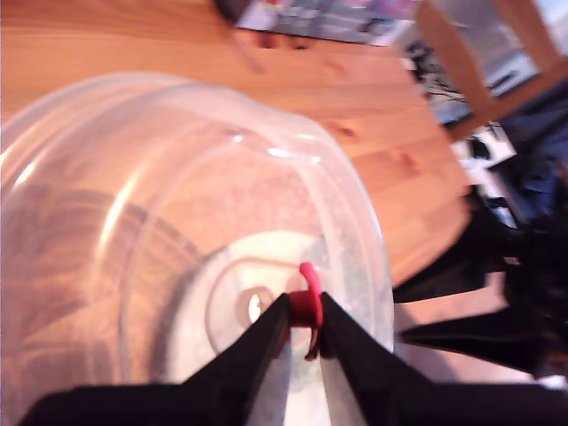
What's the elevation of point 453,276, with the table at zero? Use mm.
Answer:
102 millimeters.
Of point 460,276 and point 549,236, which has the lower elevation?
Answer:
Point 460,276.
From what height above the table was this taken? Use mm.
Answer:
244 millimeters.
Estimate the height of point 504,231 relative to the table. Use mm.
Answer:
141 millimeters.
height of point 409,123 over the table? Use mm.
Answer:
0 millimeters.
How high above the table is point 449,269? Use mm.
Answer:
105 millimeters.
